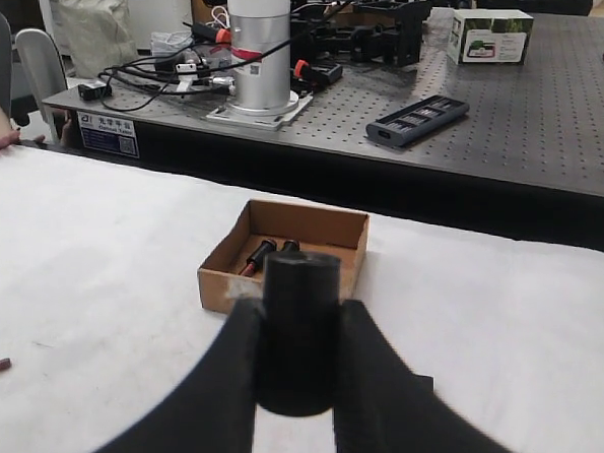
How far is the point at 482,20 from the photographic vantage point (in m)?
1.011

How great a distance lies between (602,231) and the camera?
2.036 ft

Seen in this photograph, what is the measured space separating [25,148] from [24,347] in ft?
1.606

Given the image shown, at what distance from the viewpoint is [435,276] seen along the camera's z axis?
1.837ft

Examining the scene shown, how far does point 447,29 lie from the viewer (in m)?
1.319

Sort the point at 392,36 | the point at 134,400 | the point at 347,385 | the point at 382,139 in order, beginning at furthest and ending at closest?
1. the point at 392,36
2. the point at 382,139
3. the point at 134,400
4. the point at 347,385

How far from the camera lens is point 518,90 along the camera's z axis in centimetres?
91.8

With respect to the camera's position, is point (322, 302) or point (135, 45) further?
point (135, 45)

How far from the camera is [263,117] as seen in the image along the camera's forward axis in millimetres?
784

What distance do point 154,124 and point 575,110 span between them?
706 millimetres

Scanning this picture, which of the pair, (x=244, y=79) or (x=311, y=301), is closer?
(x=311, y=301)

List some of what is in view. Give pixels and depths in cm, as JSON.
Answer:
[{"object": "held sleeve", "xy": [299, 281], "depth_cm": 11.0}]

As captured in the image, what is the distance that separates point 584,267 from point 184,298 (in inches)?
17.76

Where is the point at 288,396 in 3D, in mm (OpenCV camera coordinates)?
(-3, 36, 107)

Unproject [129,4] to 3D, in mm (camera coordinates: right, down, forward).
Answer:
(-1165, -1497, 3267)

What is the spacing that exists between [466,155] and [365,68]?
1.407 feet

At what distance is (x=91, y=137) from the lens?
2.861ft

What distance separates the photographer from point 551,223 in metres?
0.640
